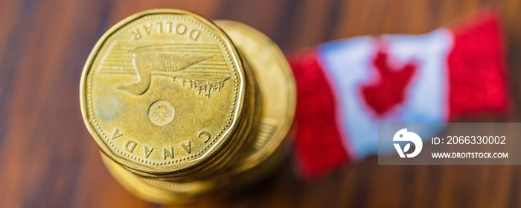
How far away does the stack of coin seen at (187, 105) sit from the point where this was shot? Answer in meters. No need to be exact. 0.09 meters
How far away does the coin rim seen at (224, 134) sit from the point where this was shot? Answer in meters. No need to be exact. 0.09 meters
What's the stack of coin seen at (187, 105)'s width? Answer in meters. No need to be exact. 0.03 meters
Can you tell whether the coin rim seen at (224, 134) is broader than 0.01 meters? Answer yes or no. yes
